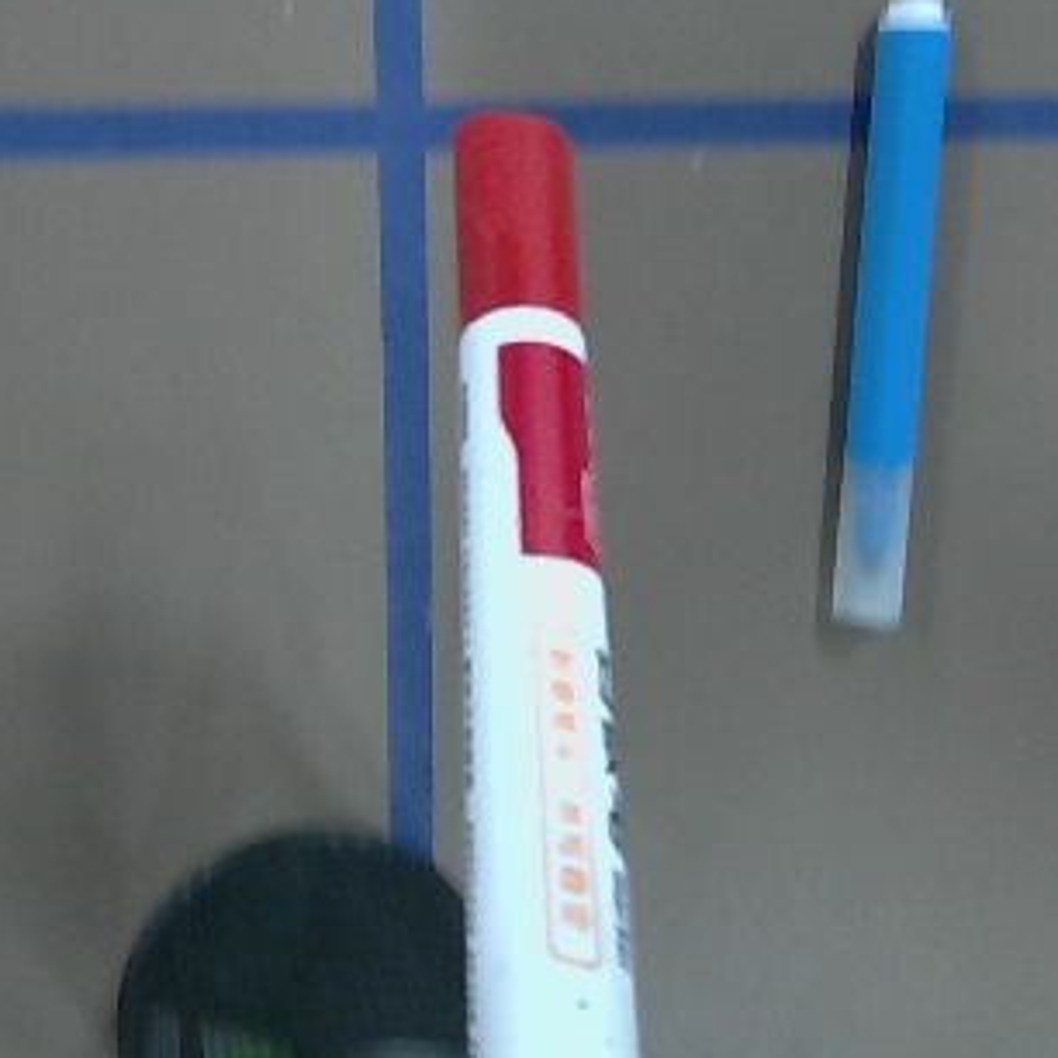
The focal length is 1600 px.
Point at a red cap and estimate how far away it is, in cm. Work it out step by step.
Pixel: (509, 160)
Endpoints: (459, 220), (572, 213)
Span in the image = √((572 − 459)² + (220 − 213)²) = 113 px
True span ≈ 1.3 cm
Distance = focal length × true span ÷ span in the image = 1600 × 1.3 ÷ 113 = 18.4 cm
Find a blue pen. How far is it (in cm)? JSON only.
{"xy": [914, 22], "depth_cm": 34.1}
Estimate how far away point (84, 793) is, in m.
0.339
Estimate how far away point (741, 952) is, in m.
0.375
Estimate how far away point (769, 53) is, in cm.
34.7
